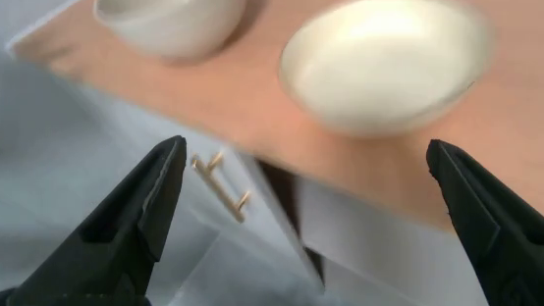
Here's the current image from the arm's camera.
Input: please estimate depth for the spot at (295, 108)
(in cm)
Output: 23.2 cm.
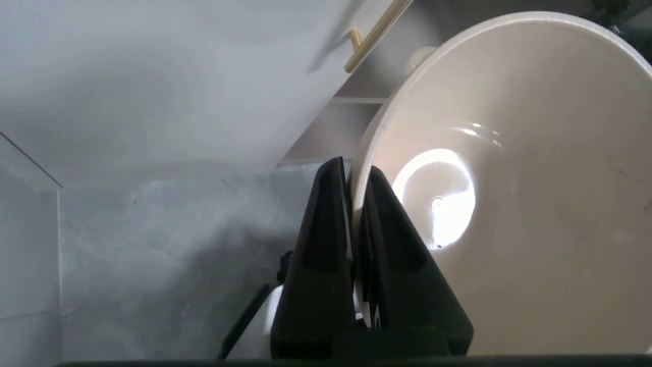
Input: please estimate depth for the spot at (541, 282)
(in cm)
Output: 15.6 cm.
